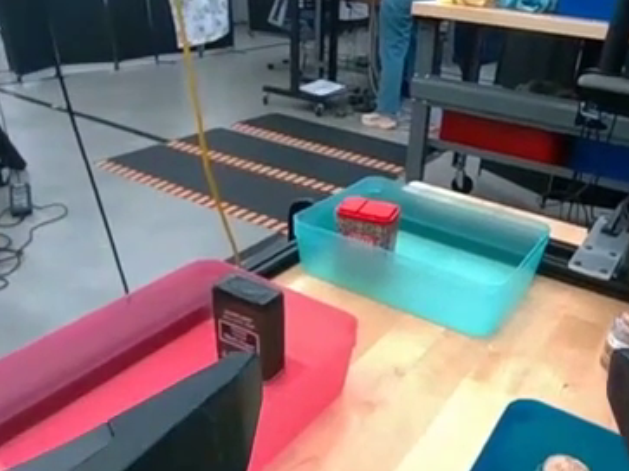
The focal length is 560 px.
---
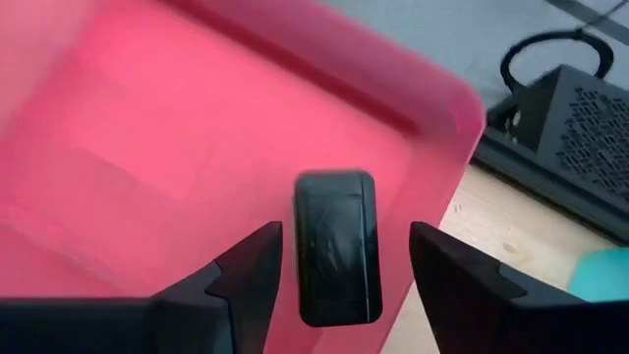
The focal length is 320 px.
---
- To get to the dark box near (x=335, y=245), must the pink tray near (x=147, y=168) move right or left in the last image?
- Right.
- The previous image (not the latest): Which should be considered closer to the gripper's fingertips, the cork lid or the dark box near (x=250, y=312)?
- The cork lid.
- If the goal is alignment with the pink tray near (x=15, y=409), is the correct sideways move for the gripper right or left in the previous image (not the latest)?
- Left.
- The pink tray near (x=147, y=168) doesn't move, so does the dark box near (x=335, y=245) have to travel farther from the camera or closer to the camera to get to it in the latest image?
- Farther.
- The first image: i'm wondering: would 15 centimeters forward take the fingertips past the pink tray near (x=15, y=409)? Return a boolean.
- False
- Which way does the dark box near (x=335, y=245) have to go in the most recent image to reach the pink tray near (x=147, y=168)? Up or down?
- Up.
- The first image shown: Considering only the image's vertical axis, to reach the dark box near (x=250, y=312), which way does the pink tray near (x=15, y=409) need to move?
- Up.
